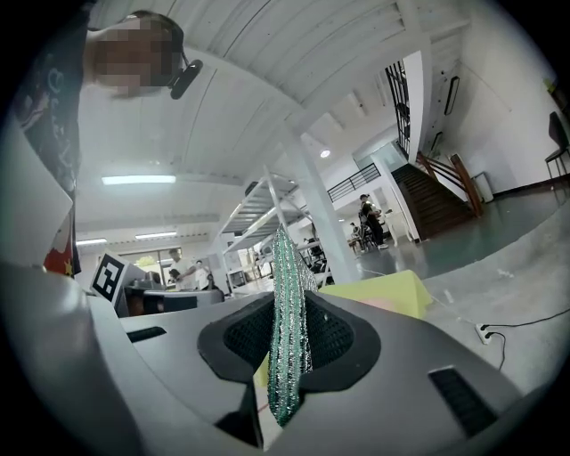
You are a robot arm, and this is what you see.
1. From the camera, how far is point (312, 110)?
Approx. 61.4 in
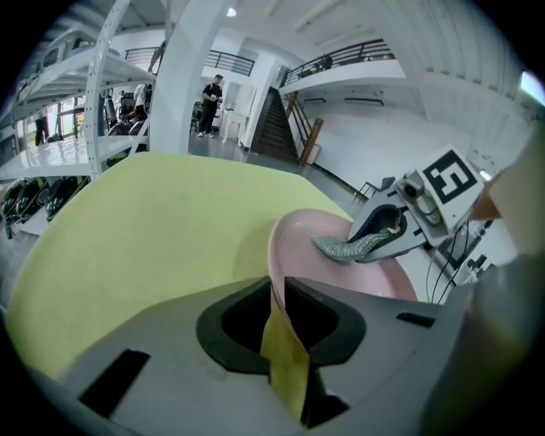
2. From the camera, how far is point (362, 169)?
Approx. 115.7 in
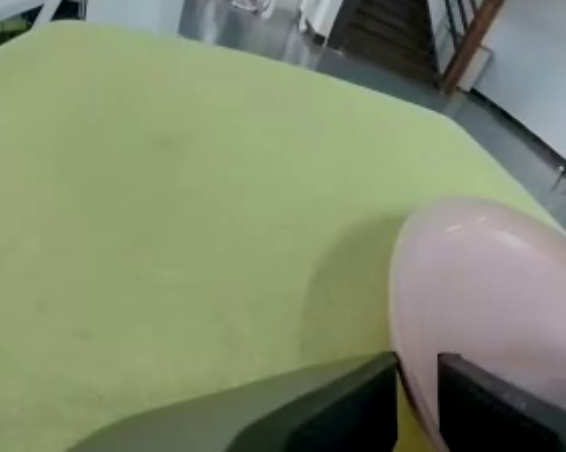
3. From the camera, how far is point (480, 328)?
Approx. 5.1 in
